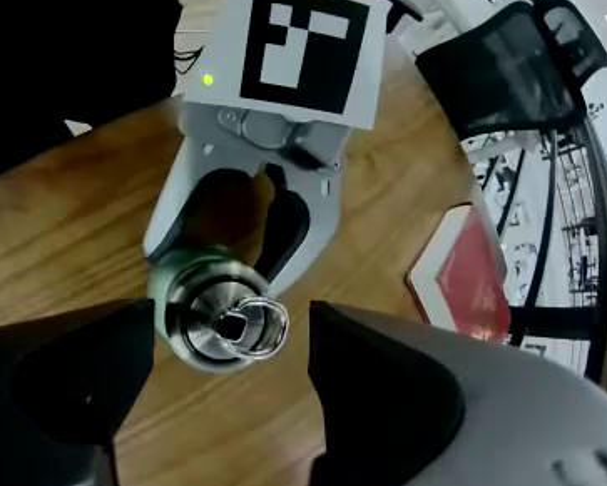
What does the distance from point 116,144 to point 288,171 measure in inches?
6.70

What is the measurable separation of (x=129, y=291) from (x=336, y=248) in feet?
0.725

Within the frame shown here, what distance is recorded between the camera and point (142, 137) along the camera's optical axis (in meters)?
0.187

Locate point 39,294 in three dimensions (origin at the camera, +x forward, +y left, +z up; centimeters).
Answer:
(14.4, 21.7, -6.1)

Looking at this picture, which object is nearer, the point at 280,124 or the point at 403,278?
the point at 280,124

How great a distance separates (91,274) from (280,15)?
234 millimetres

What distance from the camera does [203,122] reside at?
11.5 centimetres

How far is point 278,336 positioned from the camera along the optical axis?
4.56 inches

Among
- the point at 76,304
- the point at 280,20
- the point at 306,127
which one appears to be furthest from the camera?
the point at 76,304

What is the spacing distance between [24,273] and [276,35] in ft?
0.863

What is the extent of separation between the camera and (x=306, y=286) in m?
0.280

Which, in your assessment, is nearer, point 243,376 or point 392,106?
point 243,376

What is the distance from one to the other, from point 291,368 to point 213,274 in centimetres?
20.4

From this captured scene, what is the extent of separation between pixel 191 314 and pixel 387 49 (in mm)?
521

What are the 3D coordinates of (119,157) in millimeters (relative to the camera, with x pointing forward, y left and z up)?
(177, 165, 72)

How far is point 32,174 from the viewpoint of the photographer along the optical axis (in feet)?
0.437

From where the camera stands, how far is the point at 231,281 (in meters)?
0.111

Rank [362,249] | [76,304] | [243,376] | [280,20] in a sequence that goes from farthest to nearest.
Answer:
[362,249] > [243,376] > [76,304] > [280,20]

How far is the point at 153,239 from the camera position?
0.142m

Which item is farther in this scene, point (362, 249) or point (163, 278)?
point (362, 249)

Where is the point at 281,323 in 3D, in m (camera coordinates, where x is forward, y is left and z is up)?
(0.116, 0.009, -0.036)

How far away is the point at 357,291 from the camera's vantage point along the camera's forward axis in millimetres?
315

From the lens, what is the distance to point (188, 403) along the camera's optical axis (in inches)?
8.57
